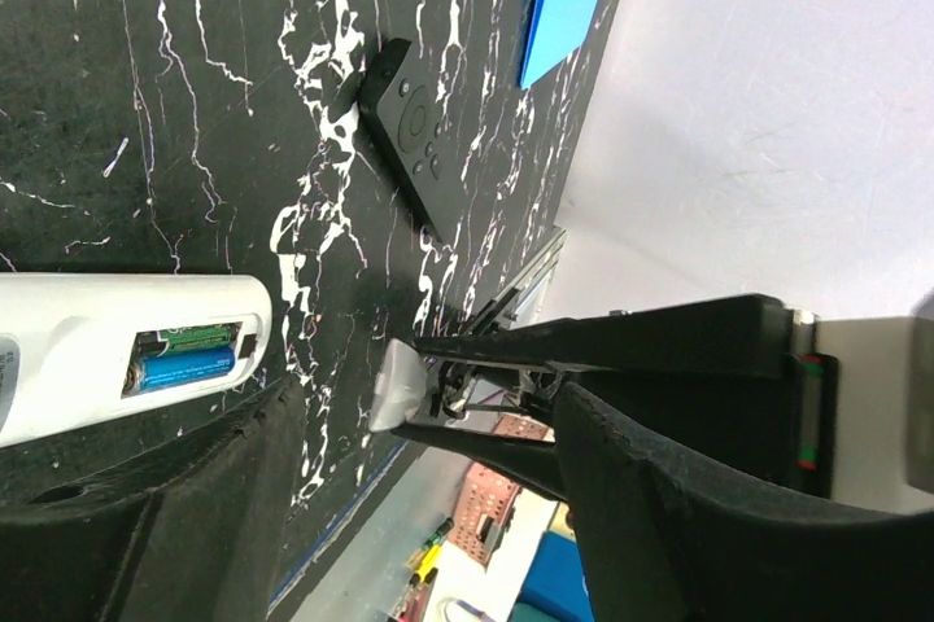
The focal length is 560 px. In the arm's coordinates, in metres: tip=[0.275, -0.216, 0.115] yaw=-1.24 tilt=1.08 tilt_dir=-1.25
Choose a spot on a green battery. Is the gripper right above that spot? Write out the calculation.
Green battery: at (214, 336)
Going straight down, the gripper lands at: (153, 257)
Gap right in the image ≈ -0.003 m
Gap up in the image ≈ -0.025 m
Image right, in the arm's axes = (cos(yaw), sin(yaw)) = (cos(-1.24), sin(-1.24)) = (0.325, -0.946)
Image up, in the arm's axes = (-sin(yaw), cos(yaw)) = (0.946, 0.325)
Move = gap right × image right + gap up × image up = -0.003 × (0.325, -0.946) + (-0.025) × (0.946, 0.325) = (-0.025, -0.005) m
Target = tip + move = (0.275, -0.216) + (-0.025, -0.005) = (0.250, -0.221) m
Length of the move = √((-0.025)² + (-0.005)²) = 0.025 m
Lined up (within 0.02 m)? 0.025 ≥ 0.02, so no
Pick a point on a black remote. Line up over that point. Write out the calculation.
Black remote: at (398, 109)
Going straight down, the gripper lands at: (153, 257)
Gap right in the image ≈ 0.127 m
Gap up in the image ≈ -0.011 m, after correcting for the viewing angle (in raw pixels, the point is above the landing spot)
Image right, in the arm's axes = (cos(yaw), sin(yaw)) = (cos(-1.24), sin(-1.24)) = (0.325, -0.946)
Image up, in the arm's axes = (-sin(yaw), cos(yaw)) = (0.946, 0.325)
Move = gap right × image right + gap up × image up = 0.127 × (0.325, -0.946) + (-0.011) × (0.946, 0.325) = (0.031, -0.124) m
Target = tip + move = (0.275, -0.216) + (0.031, -0.124) = (0.306, -0.340) m
Length of the move = √(0.031² + (-0.124)²) = 0.128 m
Already lined up (within 0.02 m)? 0.128 ≥ 0.02, so no
